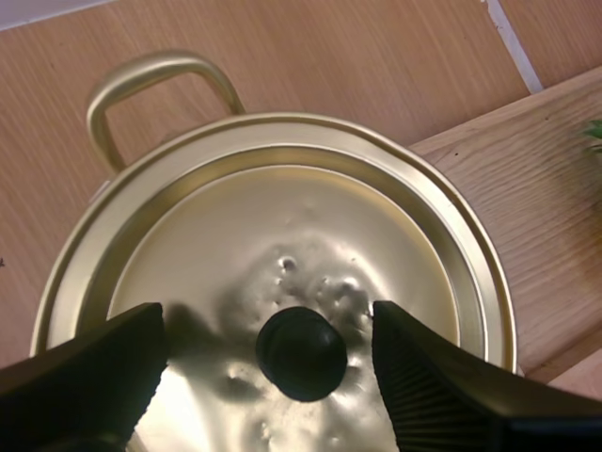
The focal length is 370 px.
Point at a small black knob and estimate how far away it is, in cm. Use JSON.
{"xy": [299, 348], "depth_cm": 10.5}
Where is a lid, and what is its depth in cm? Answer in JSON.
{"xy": [258, 216], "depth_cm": 13.8}
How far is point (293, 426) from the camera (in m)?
0.126
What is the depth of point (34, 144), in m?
0.192
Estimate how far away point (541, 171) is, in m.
0.239
